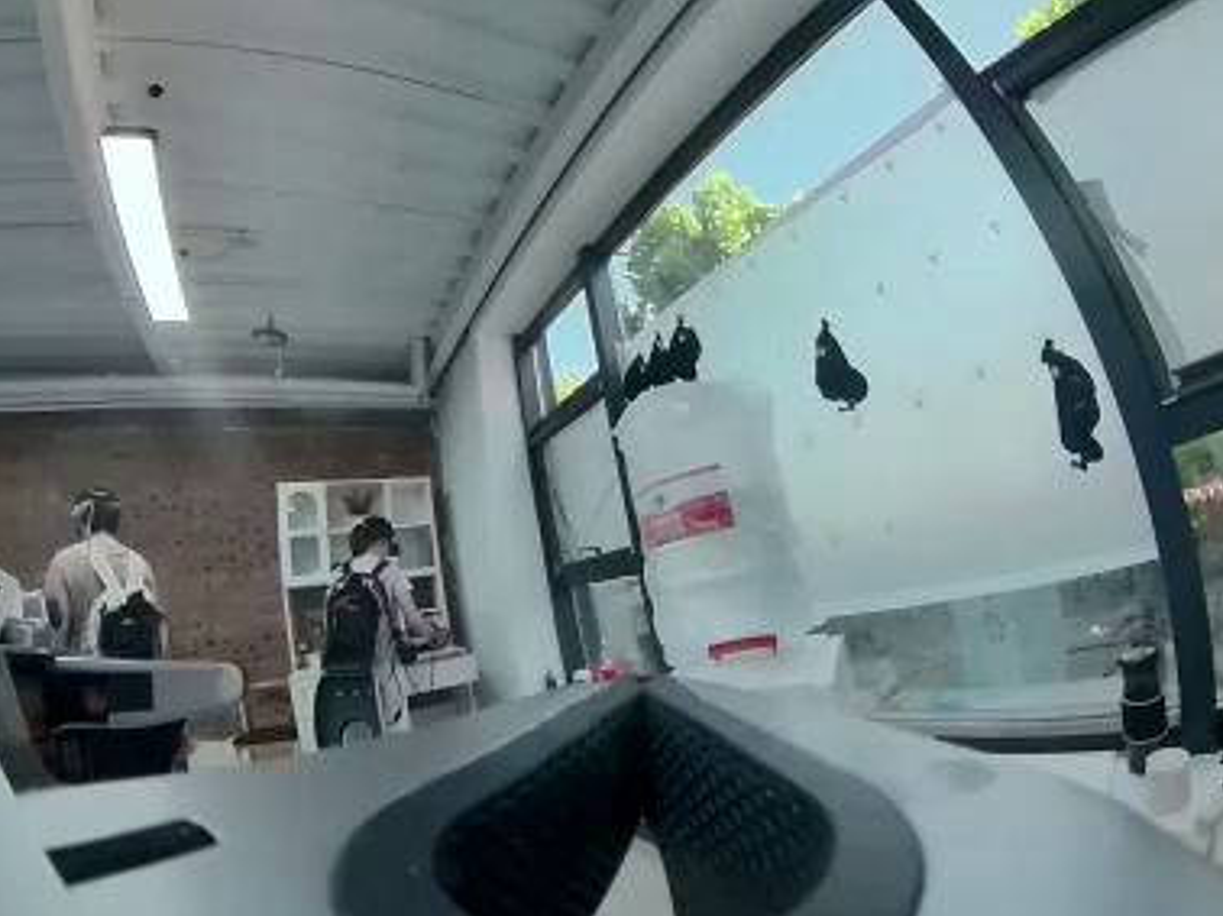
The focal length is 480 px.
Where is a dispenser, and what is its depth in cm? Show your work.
Pixel: (716, 577)
Endpoints: (643, 536), (789, 506)
Span in pixels = sqrt((789 - 643)**2 + (536 - 506)**2) = 149 px
True span ~ 24.1 cm
Depth = focal length * true span / span in pixels = 480 * 24.1 / 149 = 77.6 cm
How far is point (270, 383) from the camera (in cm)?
289.2
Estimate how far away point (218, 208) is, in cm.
181.5
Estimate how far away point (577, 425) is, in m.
2.59
